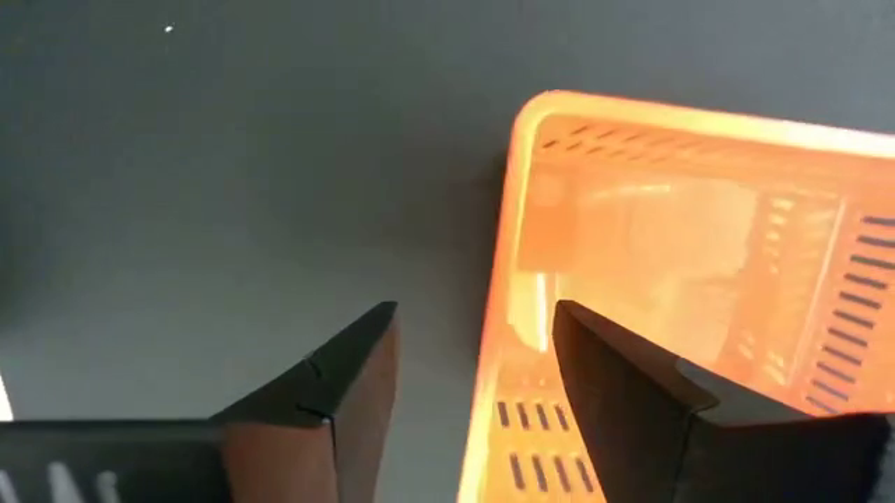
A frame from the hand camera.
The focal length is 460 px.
Depth-wise, along the approach, the orange basket at (701, 221) lies in front of the fingers by 6.0 cm.
Seen from the wrist camera, the orange basket at (701, 221) is offset from the fingertips by 8.1 cm to the right.
